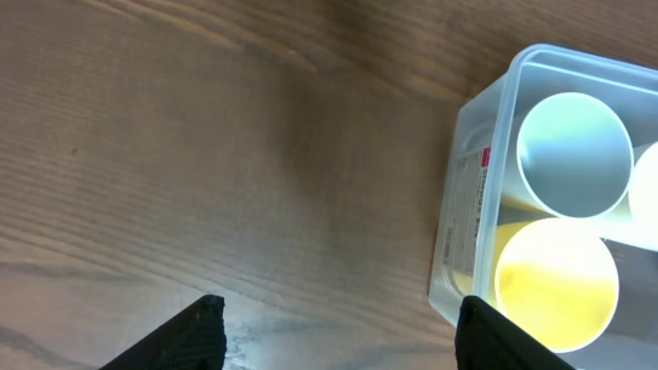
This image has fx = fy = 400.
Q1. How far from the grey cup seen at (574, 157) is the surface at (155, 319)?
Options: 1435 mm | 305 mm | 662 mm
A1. 305 mm

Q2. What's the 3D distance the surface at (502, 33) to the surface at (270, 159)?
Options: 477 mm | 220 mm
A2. 220 mm

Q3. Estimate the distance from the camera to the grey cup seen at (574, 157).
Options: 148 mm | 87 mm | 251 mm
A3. 251 mm

